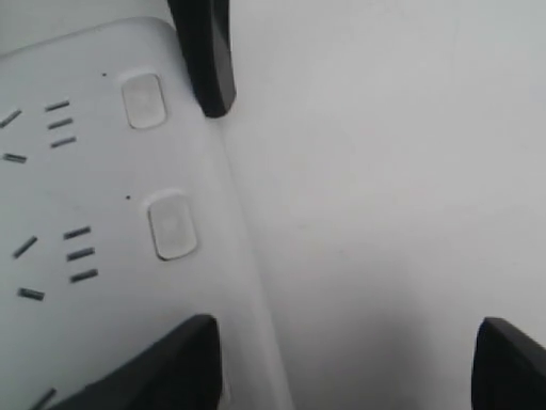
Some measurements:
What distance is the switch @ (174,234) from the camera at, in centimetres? 14.5 centimetres
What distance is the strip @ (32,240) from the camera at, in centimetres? 14.6 centimetres
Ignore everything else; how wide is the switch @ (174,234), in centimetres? 1.1 centimetres
